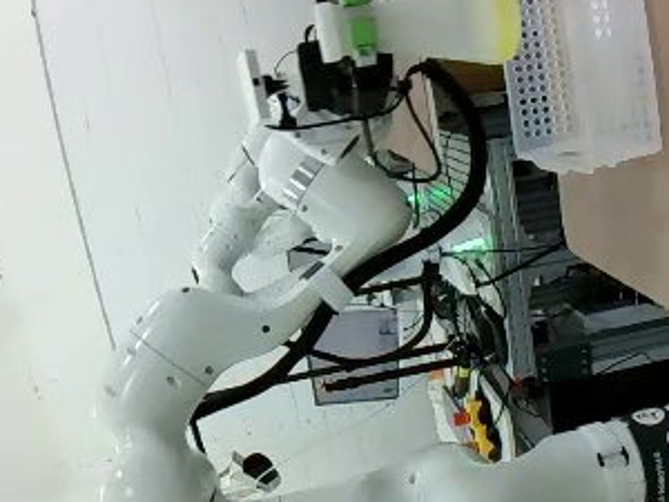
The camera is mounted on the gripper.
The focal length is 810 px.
Measure the flask at (x=442, y=12) to pixel (x=150, y=257), straight line. (Unit: cm) Round it. Spell it out.
Three hundred eighty centimetres

Check whether pixel (x=197, y=112) lies at a greater depth than the flask at (x=442, y=12).
Yes

What depth would a depth sensor at the camera report for the tray at (x=576, y=12)? (Unit: cm) Round it. Spell it out.
Sixty-five centimetres

Checking: how far is pixel (x=181, y=54) from my camera right now? (Unit: cm) Round it. Spell it out.
Four hundred twenty-two centimetres

Depth to pixel (x=150, y=257), please. (Unit: cm) Round it. Spell it out.
Four hundred thirty-two centimetres

Need the farther of pixel (x=632, y=206) and pixel (x=30, y=239) from the camera.
Pixel (x=30, y=239)

